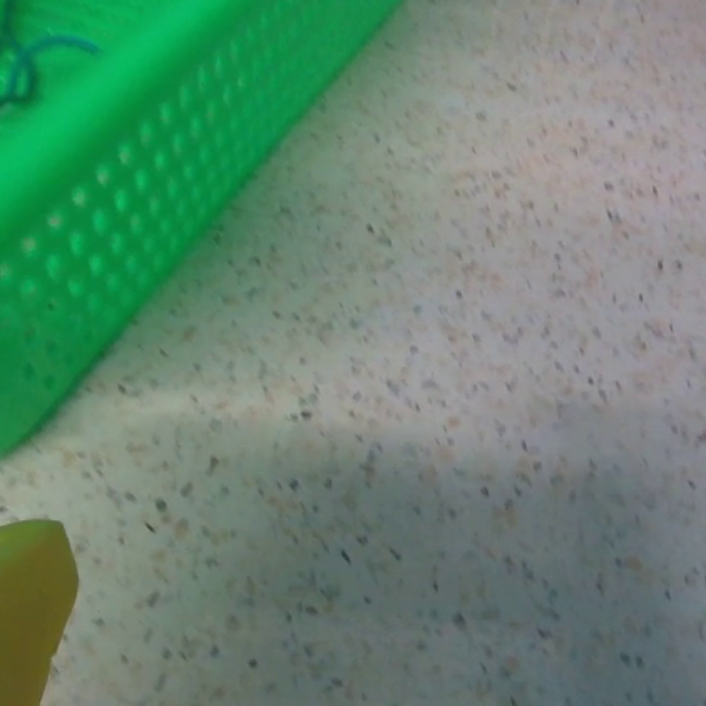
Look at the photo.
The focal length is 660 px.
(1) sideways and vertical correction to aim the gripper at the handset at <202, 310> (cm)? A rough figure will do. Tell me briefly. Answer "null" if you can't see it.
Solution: null
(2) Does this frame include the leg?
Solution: No.
